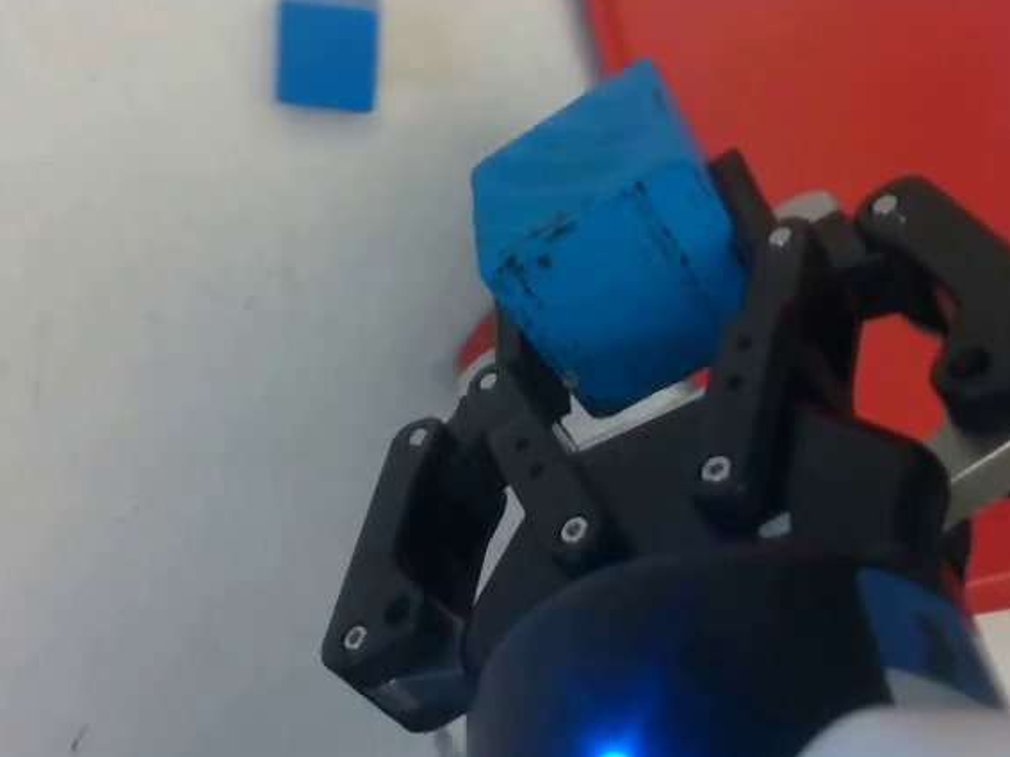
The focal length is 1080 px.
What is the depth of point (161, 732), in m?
0.47
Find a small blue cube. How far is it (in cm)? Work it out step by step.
Pixel: (325, 45)
Opposite edges: (277, 44), (379, 47)
Span in the image = √((379 − 277)² + (47 − 44)²) = 102 px
Actual span ≈ 2.8 cm
Depth = focal length × actual span / span in the image = 1080 × 2.8 / 102 = 29.6 cm
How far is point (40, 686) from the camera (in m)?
0.45
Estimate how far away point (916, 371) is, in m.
0.40
